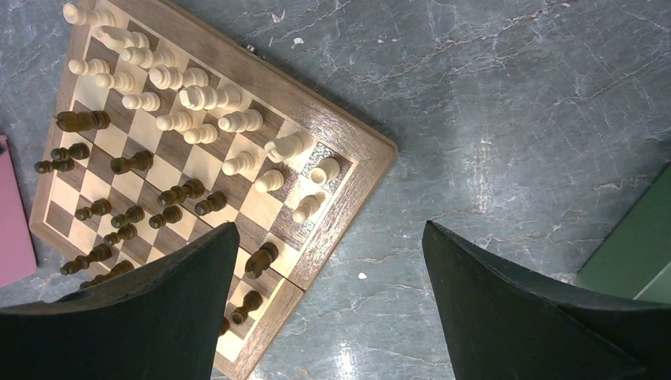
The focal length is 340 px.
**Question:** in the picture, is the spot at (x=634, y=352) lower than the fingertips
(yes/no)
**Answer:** Yes

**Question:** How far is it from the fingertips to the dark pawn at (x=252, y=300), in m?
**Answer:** 0.187 meters

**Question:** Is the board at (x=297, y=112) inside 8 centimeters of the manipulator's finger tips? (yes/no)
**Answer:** No

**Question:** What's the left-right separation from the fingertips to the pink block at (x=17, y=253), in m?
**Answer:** Left by 0.363 meters

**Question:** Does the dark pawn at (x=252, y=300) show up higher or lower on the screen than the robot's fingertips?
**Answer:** Lower

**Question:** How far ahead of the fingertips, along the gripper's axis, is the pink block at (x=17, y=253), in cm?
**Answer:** 11.4 centimeters

